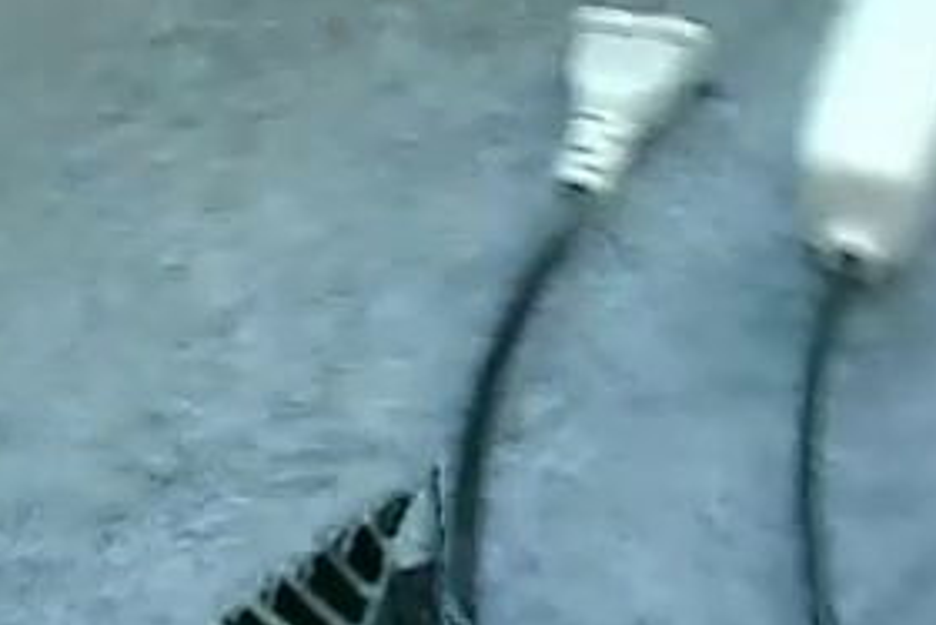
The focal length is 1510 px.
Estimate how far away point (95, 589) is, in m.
0.24
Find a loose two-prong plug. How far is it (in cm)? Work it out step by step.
Pixel: (626, 91)
Edges: (625, 169), (643, 13)
Size in the image = √((643 − 625)² + (169 − 13)²) = 157 px
Physical size ≈ 2.8 cm
Depth = focal length × physical size ÷ size in the image = 1510 × 2.8 ÷ 157 = 26.9 cm
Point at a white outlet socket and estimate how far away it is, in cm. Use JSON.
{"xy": [900, 98], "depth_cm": 22.6}
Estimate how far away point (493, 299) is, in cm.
24.8
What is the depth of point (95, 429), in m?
0.25
